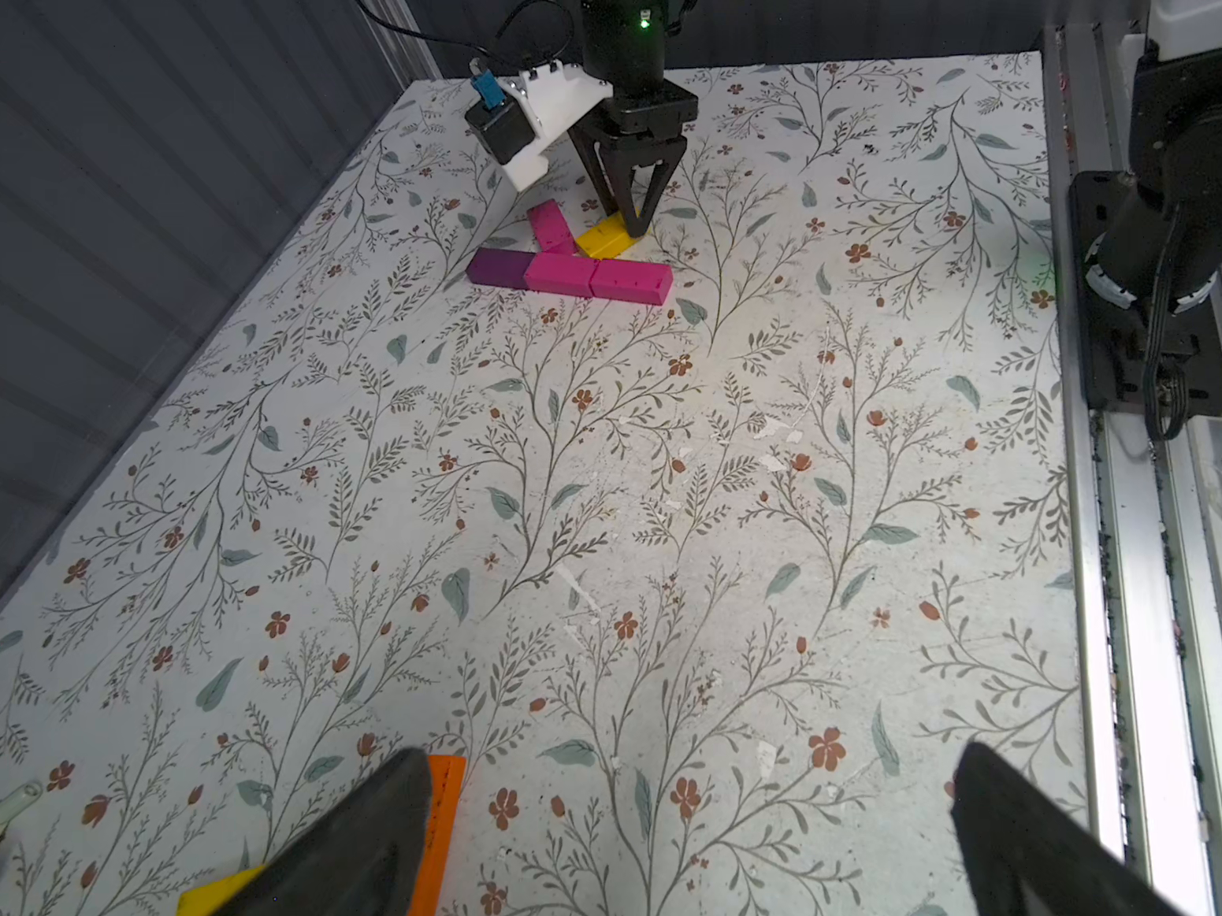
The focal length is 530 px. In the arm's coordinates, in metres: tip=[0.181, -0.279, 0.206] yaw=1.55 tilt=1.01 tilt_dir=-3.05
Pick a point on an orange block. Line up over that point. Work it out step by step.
Orange block: pixel (441, 836)
Going straight down, the gripper lands at: (759, 792)
Error right in the image ≈ -0.160 m
Error up in the image ≈ -0.016 m
Image right, in the arm's axes = (cos(yaw), sin(yaw)) = (cos(1.55), sin(1.55)) = (0.021, 1.000)
Image up, in the arm's axes = (-sin(yaw), cos(yaw)) = (-1.000, 0.021)
Move = error right * image right + error up * image up = -0.160 * (0.021, 1.000) + (-0.016) * (-1.000, 0.021) = (0.013, -0.160) m
New position = tip + move = (0.181, -0.279) + (0.013, -0.160) = (0.194, -0.439) m
Length of the move = sqrt(0.013^2 + (-0.160)^2) = 0.161 m
Lined up before moving (within 0.02 m)? 0.161 >= 0.02, so no
